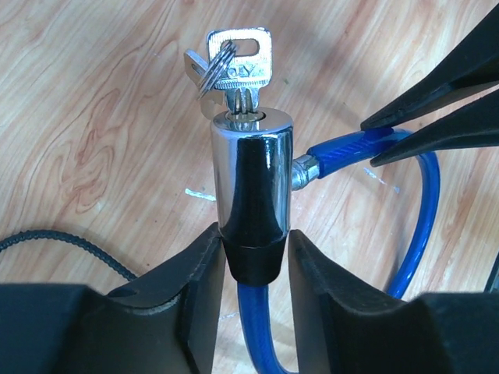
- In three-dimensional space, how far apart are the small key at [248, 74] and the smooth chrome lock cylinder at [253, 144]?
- ~2.1cm
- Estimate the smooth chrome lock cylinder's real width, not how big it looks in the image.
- ~2.3cm
